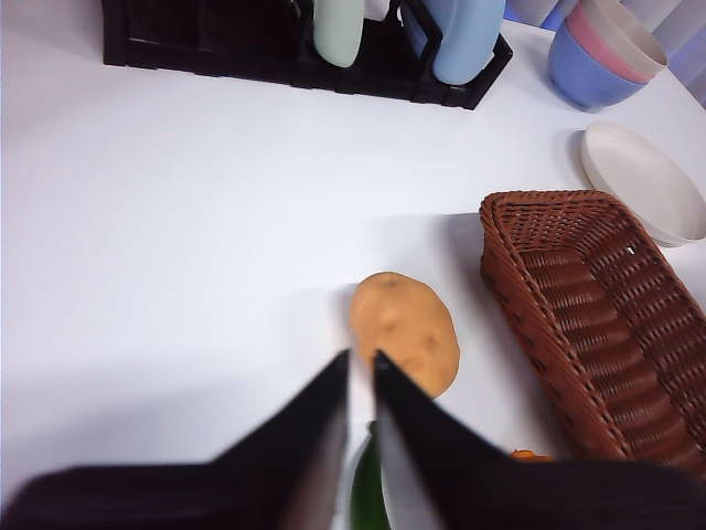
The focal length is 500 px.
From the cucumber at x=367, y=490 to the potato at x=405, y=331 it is 0.09 metres.
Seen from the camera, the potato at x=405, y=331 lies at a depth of 0.31 metres.
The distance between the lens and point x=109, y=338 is 0.30 metres.
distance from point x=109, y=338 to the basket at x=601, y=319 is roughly 0.39 metres
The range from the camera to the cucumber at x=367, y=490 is 0.29 metres.
